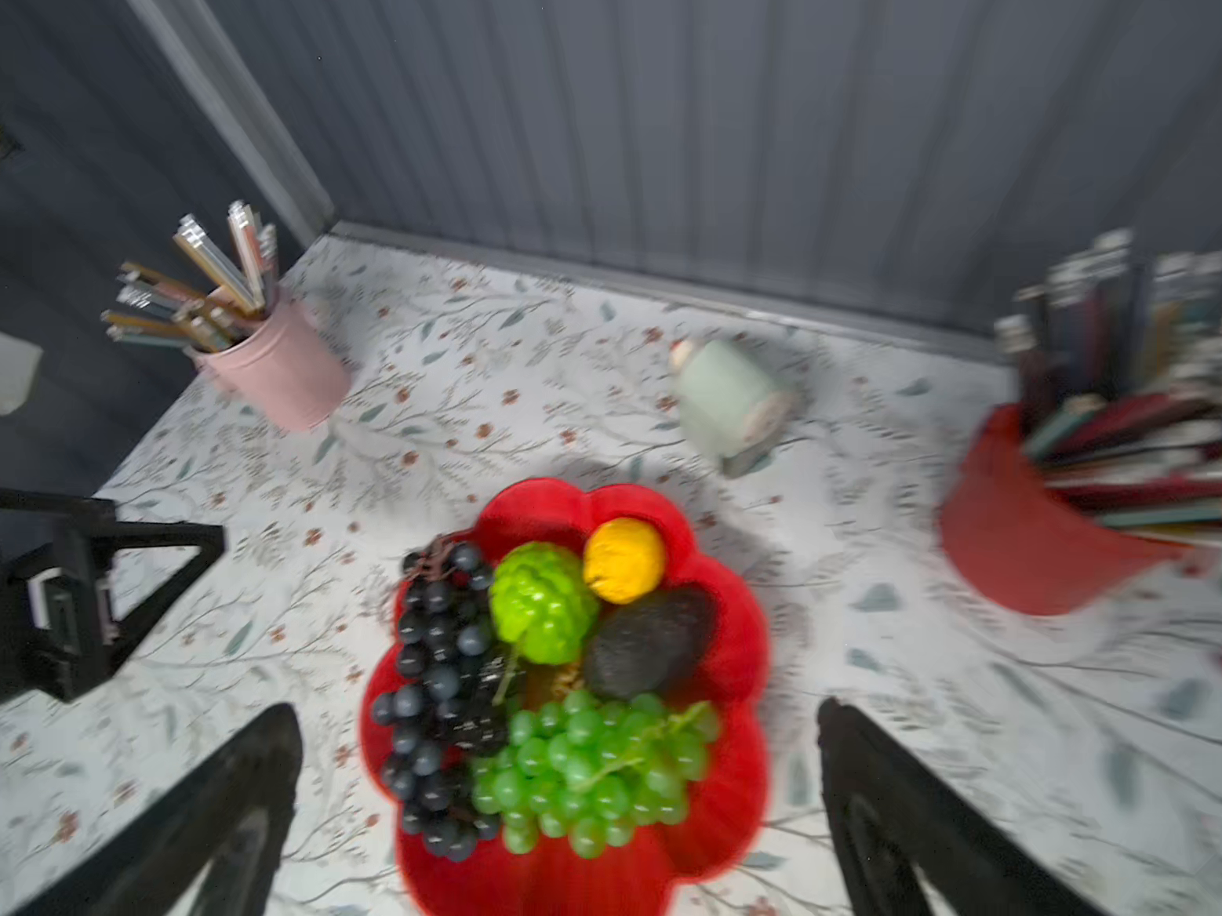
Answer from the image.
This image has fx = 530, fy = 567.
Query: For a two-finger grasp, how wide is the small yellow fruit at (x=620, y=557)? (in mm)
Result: 54 mm.
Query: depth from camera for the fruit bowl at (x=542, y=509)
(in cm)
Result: 39.5 cm.
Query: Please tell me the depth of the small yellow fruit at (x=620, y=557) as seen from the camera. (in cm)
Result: 33.7 cm.
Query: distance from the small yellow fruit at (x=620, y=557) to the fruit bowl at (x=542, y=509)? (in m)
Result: 0.081 m.
